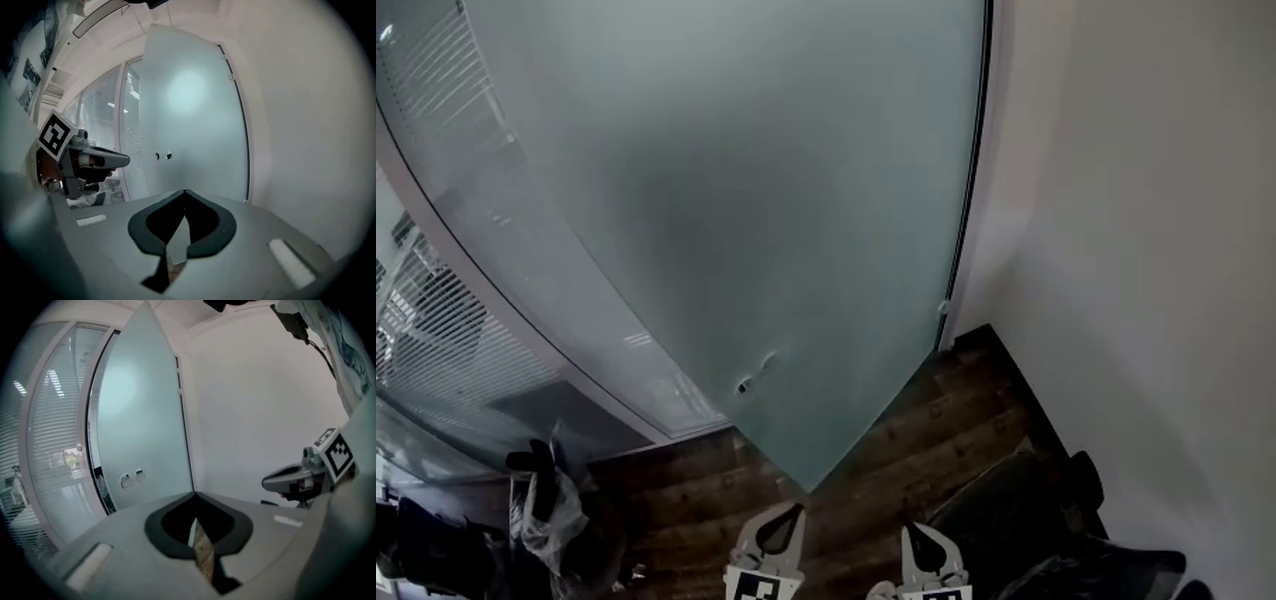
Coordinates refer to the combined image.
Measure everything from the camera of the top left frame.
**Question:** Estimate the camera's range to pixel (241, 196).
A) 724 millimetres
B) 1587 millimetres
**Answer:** A

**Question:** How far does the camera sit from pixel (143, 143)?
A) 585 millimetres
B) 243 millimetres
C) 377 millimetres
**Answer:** C

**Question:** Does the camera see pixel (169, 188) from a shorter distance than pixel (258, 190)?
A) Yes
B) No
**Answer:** A

